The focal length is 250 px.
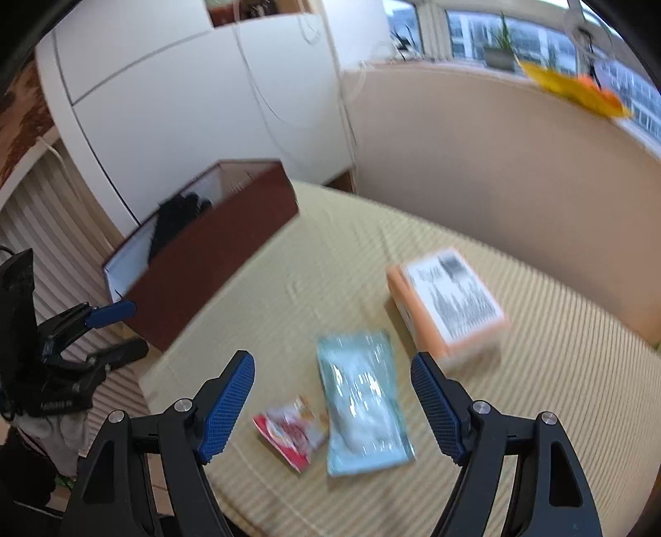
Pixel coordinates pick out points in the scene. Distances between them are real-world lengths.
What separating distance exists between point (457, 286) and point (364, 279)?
0.111m

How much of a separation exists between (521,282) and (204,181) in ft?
1.741

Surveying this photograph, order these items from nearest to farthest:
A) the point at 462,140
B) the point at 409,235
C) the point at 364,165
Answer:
the point at 409,235, the point at 462,140, the point at 364,165

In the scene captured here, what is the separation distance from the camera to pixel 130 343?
14.4 cm

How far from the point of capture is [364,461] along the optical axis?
15.6 centimetres

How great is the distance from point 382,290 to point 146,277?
27.5 cm

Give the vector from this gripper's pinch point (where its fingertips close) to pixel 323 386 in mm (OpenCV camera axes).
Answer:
(-7, 56, 89)

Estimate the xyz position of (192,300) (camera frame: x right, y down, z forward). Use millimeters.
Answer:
(-183, 22, 304)

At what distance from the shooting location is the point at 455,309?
0.187m

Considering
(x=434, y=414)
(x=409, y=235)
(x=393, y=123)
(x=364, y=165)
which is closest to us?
(x=434, y=414)

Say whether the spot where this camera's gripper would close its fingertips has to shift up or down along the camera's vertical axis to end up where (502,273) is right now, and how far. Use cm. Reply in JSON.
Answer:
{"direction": "up", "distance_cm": 4.9}

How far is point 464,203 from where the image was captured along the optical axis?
0.544m

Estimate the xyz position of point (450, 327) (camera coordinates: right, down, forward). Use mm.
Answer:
(93, 33, 179)

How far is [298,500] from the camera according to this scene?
152mm

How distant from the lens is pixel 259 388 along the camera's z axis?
228mm

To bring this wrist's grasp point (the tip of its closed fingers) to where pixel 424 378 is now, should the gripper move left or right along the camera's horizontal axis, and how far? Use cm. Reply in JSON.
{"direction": "right", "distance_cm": 3.9}

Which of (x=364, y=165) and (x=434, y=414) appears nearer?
(x=434, y=414)

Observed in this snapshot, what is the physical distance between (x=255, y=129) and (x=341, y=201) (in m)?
0.290

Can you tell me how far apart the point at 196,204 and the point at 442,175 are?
54.1 centimetres

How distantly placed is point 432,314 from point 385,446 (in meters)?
0.112

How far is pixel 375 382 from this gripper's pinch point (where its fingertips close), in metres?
0.095

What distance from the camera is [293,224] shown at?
0.381m

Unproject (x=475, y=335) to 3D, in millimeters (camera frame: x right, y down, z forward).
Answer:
(112, 40, 171)

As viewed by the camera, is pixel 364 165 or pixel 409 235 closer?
pixel 409 235

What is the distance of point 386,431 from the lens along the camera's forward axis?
0.577ft

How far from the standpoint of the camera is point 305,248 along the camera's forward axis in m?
0.339

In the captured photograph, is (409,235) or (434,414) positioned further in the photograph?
(409,235)
